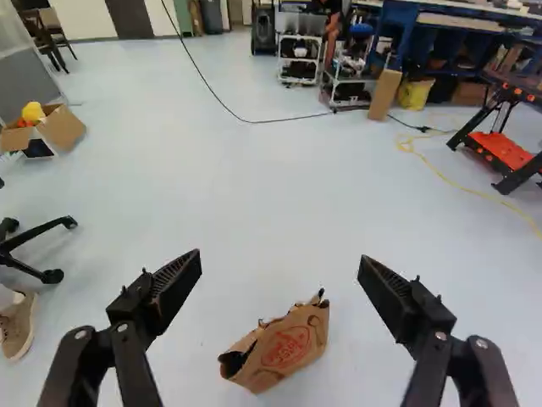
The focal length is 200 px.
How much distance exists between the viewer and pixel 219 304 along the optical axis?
0.925 meters

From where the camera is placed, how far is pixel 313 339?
0.711 metres

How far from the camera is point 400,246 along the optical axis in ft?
3.757

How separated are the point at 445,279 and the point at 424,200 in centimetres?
59.4

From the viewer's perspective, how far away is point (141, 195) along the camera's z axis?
139.4 cm

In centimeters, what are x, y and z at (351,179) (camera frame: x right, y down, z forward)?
(56.5, -23.8, 154.8)

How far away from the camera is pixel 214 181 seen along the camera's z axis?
59.36 inches

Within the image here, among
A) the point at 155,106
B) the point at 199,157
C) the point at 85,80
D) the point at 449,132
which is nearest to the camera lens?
the point at 199,157

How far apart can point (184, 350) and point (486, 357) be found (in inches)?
38.84

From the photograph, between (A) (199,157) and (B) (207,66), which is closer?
(A) (199,157)

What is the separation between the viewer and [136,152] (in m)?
1.746

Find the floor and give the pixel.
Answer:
(229, 190)

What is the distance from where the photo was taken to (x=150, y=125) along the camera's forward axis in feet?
6.813

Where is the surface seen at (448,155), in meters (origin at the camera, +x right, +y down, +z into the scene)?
(1.516, -0.486, 1.781)

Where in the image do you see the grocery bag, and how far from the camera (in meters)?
(290, 344), 0.665 meters

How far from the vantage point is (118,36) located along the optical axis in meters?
5.186

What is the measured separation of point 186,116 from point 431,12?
2636 millimetres

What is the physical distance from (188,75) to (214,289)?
11.612ft

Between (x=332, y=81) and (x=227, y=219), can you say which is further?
(x=332, y=81)
